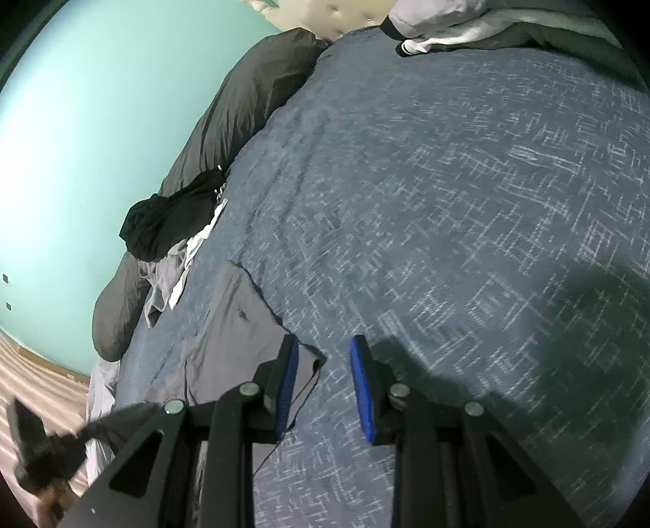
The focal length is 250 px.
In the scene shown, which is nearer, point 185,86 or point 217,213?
point 217,213

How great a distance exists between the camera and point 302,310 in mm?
202

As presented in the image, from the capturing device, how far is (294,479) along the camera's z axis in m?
0.13

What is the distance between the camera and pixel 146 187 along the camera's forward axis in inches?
35.94

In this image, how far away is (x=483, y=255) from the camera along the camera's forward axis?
0.354ft

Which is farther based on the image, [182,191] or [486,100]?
[182,191]

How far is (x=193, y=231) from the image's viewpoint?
617 millimetres

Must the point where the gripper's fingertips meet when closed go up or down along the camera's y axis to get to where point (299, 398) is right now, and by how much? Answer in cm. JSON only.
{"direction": "down", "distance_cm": 4.9}

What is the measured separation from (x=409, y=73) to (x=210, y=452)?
16.19 inches

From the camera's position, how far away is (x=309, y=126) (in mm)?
407

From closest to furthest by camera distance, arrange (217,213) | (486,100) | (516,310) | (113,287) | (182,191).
(516,310) → (486,100) → (217,213) → (182,191) → (113,287)

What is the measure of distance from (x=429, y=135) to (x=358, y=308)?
157 mm

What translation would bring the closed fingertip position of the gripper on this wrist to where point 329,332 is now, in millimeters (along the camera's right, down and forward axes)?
(3, 0, 41)

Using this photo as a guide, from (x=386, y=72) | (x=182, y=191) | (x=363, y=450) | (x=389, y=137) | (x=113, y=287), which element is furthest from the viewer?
(x=113, y=287)

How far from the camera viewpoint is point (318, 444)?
133 millimetres

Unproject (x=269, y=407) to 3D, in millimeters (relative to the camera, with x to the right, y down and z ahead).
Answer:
(-18, 41, 72)

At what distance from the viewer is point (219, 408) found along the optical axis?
6.6cm

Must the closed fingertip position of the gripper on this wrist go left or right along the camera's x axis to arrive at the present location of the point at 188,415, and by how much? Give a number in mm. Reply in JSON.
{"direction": "left", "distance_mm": 46}

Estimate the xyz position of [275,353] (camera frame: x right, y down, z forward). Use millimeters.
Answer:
(-40, 62, 200)

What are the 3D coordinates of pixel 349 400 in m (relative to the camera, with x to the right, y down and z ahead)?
(0.015, 0.069, 0.131)

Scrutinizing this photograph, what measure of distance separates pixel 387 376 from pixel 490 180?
12.6 cm

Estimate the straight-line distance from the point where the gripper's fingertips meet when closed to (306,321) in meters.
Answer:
0.07

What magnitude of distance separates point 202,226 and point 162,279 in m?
0.21

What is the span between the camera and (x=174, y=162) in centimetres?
91.0

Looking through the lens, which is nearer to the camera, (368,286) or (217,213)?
(368,286)

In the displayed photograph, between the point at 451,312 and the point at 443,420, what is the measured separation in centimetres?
5.9

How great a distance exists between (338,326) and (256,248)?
19.3cm
